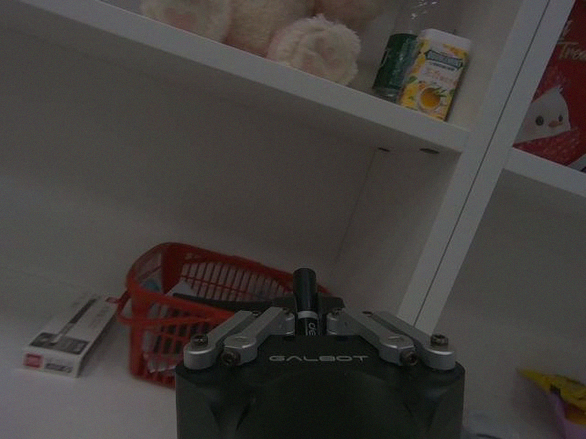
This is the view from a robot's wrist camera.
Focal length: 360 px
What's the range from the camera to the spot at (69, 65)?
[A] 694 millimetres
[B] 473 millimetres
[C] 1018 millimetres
[B] 473 millimetres
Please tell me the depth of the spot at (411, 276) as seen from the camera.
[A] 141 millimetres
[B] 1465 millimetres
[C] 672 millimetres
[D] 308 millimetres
[D] 308 millimetres
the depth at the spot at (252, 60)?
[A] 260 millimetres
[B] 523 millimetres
[A] 260 millimetres
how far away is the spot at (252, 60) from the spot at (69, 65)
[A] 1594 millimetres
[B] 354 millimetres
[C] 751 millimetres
[B] 354 millimetres
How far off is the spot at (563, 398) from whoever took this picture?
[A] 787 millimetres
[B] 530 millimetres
[B] 530 millimetres
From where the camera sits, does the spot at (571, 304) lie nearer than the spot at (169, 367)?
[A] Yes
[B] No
[B] No
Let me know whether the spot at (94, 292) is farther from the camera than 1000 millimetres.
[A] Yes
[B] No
[B] No
